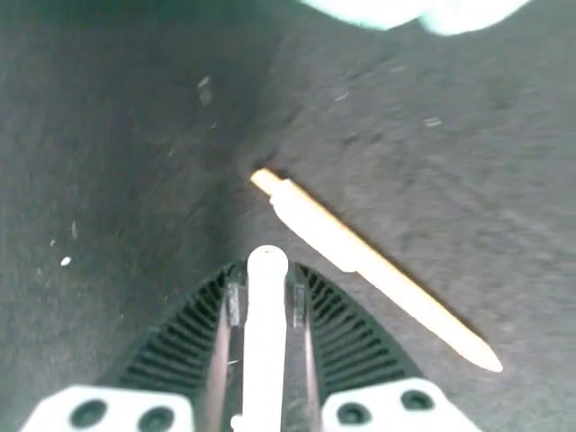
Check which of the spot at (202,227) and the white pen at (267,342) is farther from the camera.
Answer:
the spot at (202,227)
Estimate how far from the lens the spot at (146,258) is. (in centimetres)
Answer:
approx. 19.2 centimetres
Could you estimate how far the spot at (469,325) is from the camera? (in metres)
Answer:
approx. 0.195 metres
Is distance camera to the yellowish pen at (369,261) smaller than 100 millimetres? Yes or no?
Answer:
no
